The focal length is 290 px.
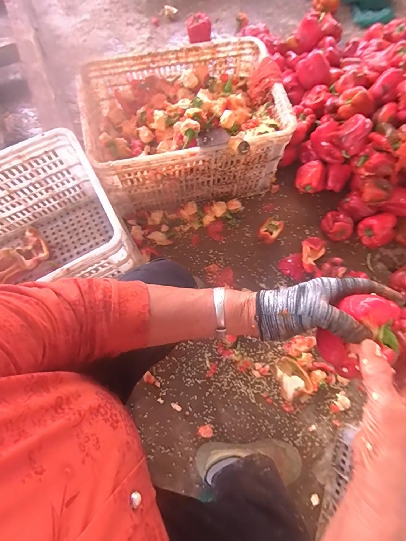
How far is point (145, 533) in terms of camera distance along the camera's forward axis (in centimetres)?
25.4

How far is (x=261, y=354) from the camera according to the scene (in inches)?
32.67

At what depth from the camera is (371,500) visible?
0.798 ft

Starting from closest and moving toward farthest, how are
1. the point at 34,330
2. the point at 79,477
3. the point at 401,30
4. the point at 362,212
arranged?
1. the point at 79,477
2. the point at 34,330
3. the point at 362,212
4. the point at 401,30

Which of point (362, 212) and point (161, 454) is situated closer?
point (161, 454)

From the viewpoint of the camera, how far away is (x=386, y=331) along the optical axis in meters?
0.28

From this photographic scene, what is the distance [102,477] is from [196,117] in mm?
802

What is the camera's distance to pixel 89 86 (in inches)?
32.13

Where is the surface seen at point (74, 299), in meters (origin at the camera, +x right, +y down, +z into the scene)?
(-0.134, 0.030, 0.303)

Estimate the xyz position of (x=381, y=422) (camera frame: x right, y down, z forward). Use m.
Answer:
(0.151, 0.127, 0.247)

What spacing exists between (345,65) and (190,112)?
71.2 centimetres

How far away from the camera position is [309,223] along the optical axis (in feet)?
3.09

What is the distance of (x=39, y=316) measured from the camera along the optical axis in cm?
26.7

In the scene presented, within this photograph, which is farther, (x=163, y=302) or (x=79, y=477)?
(x=163, y=302)

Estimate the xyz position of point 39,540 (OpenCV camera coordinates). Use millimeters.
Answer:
(-94, 155, 174)

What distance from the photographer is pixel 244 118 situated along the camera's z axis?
31.86 inches

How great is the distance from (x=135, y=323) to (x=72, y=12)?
162.1 cm

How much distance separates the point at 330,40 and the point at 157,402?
1340 millimetres

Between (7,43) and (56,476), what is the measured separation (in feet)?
4.56

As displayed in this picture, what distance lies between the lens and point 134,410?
78.5cm

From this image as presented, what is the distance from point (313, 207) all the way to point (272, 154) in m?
0.28

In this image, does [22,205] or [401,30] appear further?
[401,30]

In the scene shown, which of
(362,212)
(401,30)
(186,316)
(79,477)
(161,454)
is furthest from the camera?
(401,30)
